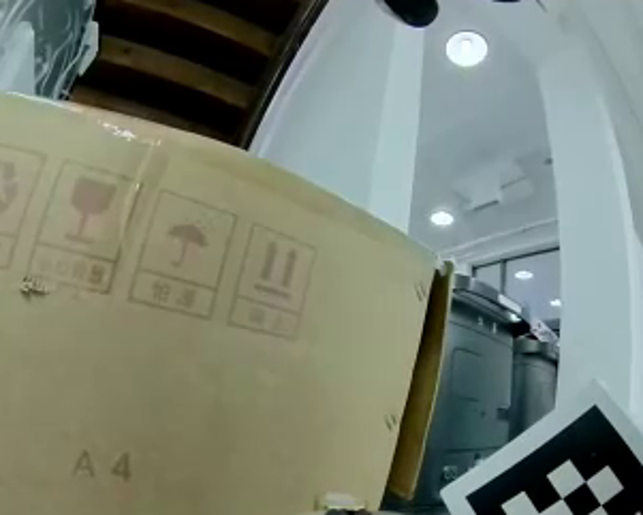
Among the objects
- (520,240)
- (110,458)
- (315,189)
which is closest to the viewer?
(110,458)

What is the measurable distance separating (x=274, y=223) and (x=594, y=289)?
3.635 feet

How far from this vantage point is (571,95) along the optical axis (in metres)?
1.18

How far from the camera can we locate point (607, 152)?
963mm

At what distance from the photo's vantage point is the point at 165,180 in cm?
19.0

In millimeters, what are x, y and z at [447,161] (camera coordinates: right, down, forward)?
(2167, -1772, 5622)

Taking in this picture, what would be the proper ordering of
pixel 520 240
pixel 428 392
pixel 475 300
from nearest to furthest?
pixel 428 392 → pixel 475 300 → pixel 520 240

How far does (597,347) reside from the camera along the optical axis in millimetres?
773

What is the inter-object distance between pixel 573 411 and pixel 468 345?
75.3 cm

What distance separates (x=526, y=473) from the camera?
0.07 meters

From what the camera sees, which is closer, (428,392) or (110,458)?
(110,458)

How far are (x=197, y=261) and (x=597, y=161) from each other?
139.7 centimetres

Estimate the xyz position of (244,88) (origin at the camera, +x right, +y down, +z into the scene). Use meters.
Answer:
(-0.369, -0.832, 1.573)

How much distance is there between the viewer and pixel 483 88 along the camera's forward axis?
4283 mm

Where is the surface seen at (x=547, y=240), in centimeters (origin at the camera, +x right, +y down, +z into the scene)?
(430.5, -55.6, 555.2)

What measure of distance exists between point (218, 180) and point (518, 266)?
23.901ft

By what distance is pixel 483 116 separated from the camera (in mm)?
4656

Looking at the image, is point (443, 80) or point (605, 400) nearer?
point (605, 400)

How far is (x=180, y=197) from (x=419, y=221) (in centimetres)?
695.3

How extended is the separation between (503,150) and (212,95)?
199.95 inches

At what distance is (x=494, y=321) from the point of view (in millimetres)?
836

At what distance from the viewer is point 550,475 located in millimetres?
67
